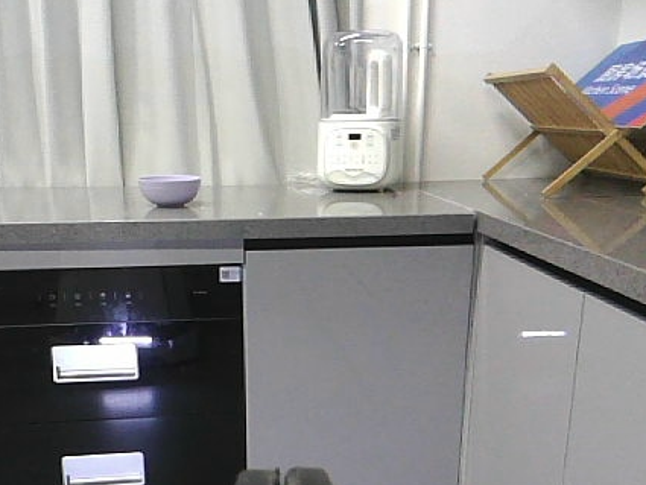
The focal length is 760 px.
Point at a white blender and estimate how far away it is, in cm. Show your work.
Position in the image: (361, 125)
Opposite edges: (360, 31), (360, 189)
Span in pixels = 189 − 31 = 158 px
Physical span ≈ 37.6 cm
Distance = focal length × physical span ÷ span in pixels = 760 × 37.6 ÷ 158 = 180.9 cm
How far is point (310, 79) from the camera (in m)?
1.974
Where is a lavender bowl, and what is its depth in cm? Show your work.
Position in the image: (171, 192)
Opposite edges: (142, 190), (196, 190)
Span in pixels = 196 − 142 = 54 px
Physical span ≈ 11.1 cm
Distance = focal length × physical span ÷ span in pixels = 760 × 11.1 ÷ 54 = 156.2 cm
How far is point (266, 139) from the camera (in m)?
2.005
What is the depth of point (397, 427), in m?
1.600
